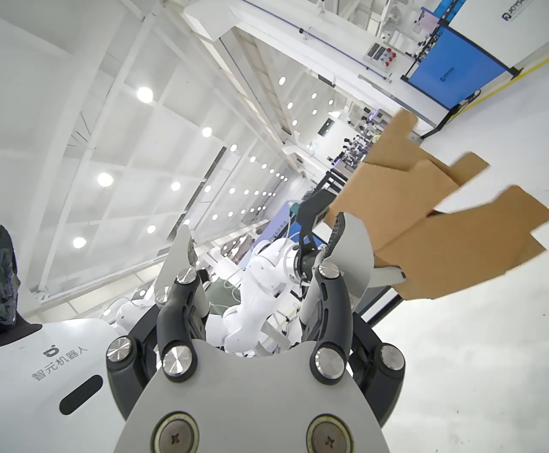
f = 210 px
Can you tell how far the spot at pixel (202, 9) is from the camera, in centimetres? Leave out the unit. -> 283.3
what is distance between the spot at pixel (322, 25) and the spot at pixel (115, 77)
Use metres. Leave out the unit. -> 3.291
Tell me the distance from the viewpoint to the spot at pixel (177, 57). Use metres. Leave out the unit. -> 3.341
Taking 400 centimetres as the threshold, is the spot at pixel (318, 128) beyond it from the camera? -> yes
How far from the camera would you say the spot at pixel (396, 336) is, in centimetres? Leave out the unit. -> 50.8
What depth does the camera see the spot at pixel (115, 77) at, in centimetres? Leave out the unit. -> 287.7
